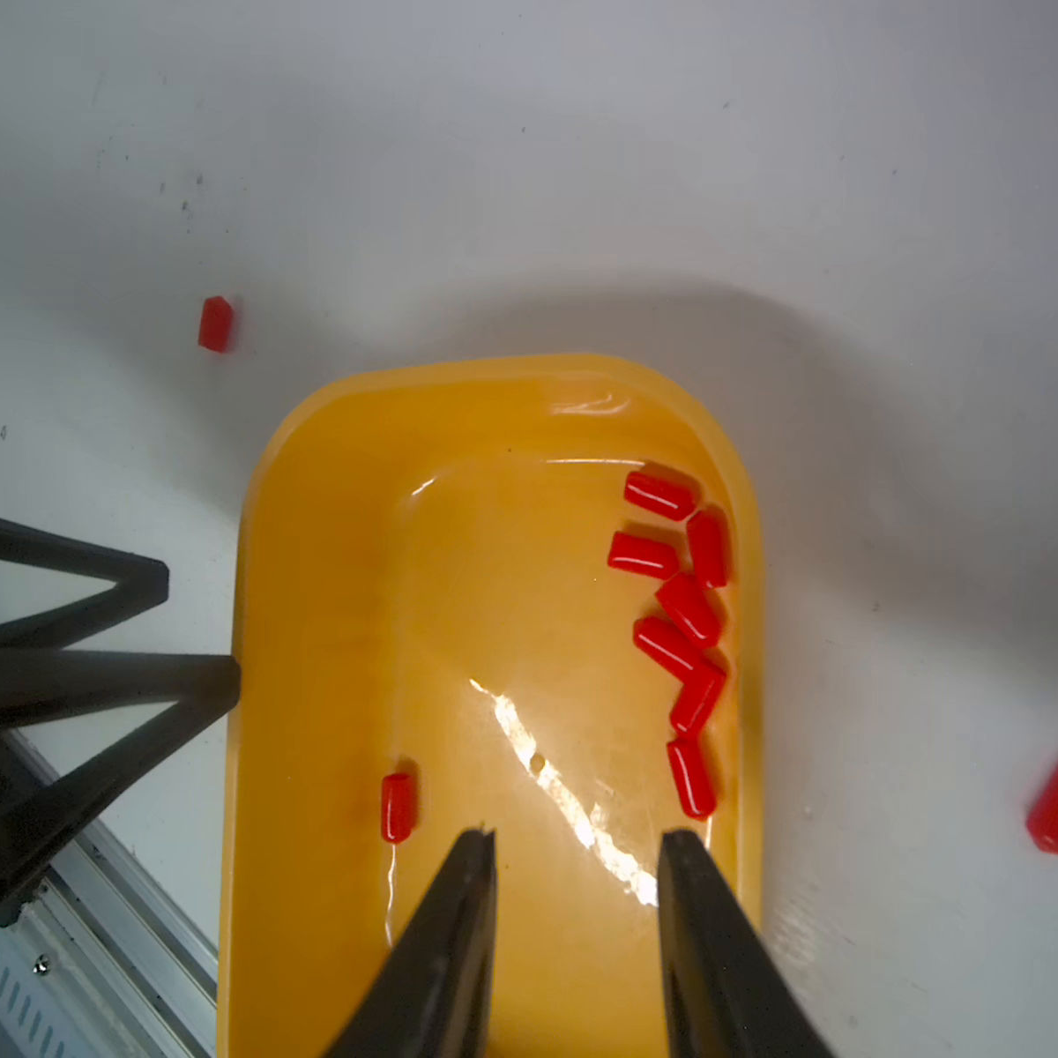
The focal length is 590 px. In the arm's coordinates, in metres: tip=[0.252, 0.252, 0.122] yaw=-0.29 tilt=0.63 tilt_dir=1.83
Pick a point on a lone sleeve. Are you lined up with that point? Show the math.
Lone sleeve: at (395, 804)
Spot straight below the gripper: (676, 712)
Error right in the image ~ -0.108 m
Error up in the image ~ -0.042 m
Image right, in the arm's axes = (cos(yaw), sin(yaw)) = (cos(-0.29), sin(-0.29)) = (0.958, -0.286)
Image up, in the arm's axes = (-sin(yaw), cos(yaw)) = (0.286, 0.958)
Move = error right * image right + error up * image up = -0.108 * (0.958, -0.286) + (-0.042) * (0.286, 0.958) = (-0.115, -0.009) m
New position = tip + move = (0.252, 0.252) + (-0.115, -0.009) = (0.137, 0.243) m
Length of the move = sqrt((-0.115)**2 + (-0.009)**2) = 0.115 m
Lined up (within 0.02 m)? 0.115 >= 0.02, so no
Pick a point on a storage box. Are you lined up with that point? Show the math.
Storage box: at (254, 548)
Spot straight below the gripper: (676, 712)
Error right in the image ~ -0.126 m
Error up in the image ~ 0.049 m
Image right, in the arm's axes = (cos(yaw), sin(yaw)) = (cos(-0.29), sin(-0.29)) = (0.958, -0.286)
Image up, in the arm's axes = (-sin(yaw), cos(yaw)) = (0.286, 0.958)
Move = error right * image right + error up * image up = -0.126 * (0.958, -0.286) + 0.049 * (0.286, 0.958) = (-0.107, 0.083) m
New position = tip + move = (0.252, 0.252) + (-0.107, 0.083) = (0.145, 0.335) m
Length of the move = sqrt((-0.107)**2 + 0.083**2) = 0.135 m
Lined up (within 0.02 m)? 0.135 >= 0.02, so no
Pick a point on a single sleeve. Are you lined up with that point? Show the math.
Single sleeve: at (214, 324)
Spot straight below the gripper: (676, 712)
Error right in the image ~ -0.216 m
Error up in the image ~ 0.150 m
Image right, in the arm's axes = (cos(yaw), sin(yaw)) = (cos(-0.29), sin(-0.29)) = (0.958, -0.286)
Image up, in the arm's axes = (-sin(yaw), cos(yaw)) = (0.286, 0.958)
Move = error right * image right + error up * image up = -0.216 * (0.958, -0.286) + 0.150 * (0.286, 0.958) = (-0.164, 0.205) m
New position = tip + move = (0.252, 0.252) + (-0.164, 0.205) = (0.088, 0.457) m
Length of the move = sqrt((-0.164)**2 + 0.205**2) = 0.263 m
Lined up (within 0.02 m)? 0.263 >= 0.02, so no
